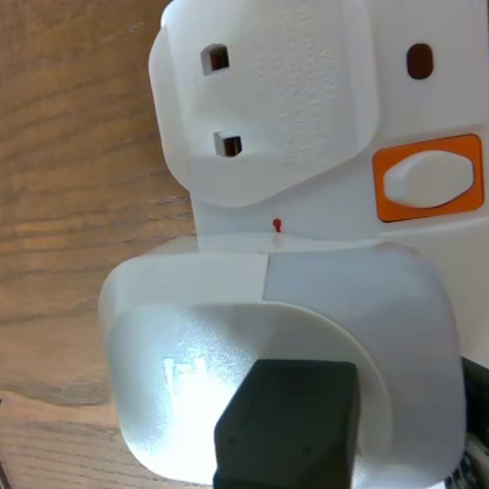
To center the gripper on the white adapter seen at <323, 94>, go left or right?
Right
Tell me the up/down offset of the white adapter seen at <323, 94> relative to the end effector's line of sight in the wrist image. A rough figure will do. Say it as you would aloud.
Up: six centimetres
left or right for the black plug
Right
